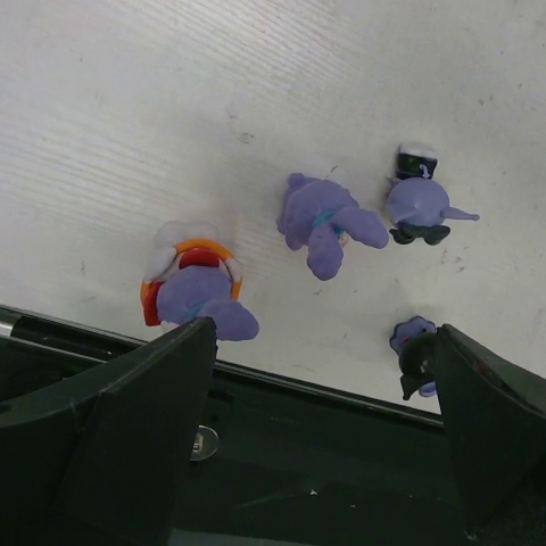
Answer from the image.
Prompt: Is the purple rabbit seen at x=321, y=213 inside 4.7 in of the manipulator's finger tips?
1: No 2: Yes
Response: 2

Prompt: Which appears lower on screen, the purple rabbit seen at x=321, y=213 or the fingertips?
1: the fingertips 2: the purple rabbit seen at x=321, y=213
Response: 1

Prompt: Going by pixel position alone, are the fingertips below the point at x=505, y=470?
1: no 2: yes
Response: 1

